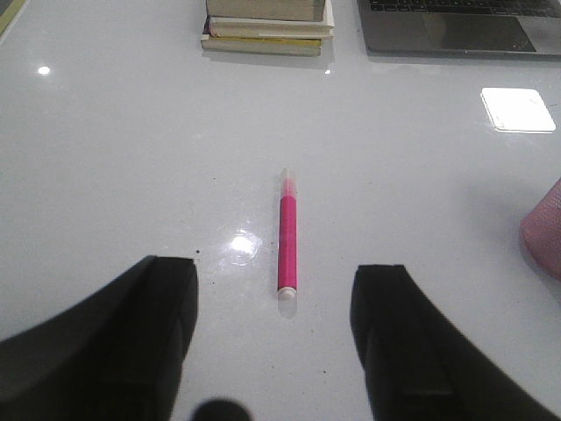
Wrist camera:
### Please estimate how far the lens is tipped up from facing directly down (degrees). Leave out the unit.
36

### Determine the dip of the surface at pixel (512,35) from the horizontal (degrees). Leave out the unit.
1

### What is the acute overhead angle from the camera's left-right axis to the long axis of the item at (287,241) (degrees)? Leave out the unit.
89

